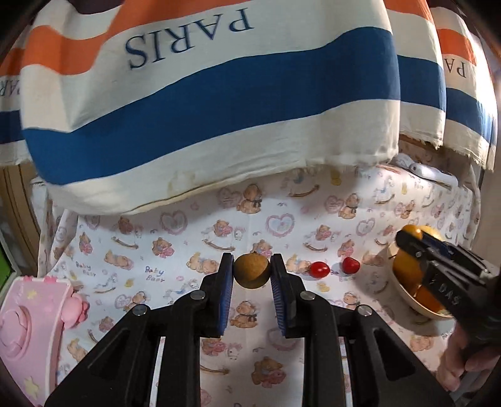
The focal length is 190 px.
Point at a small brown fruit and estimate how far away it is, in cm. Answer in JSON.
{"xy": [252, 271], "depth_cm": 10.7}
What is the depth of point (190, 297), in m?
0.075
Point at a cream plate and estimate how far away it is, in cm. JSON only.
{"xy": [404, 293], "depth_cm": 16.7}
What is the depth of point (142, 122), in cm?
14.1
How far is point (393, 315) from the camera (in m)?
0.165
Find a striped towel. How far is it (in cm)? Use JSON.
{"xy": [219, 94], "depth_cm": 13.7}
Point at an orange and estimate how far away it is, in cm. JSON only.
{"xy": [412, 232], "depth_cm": 14.4}
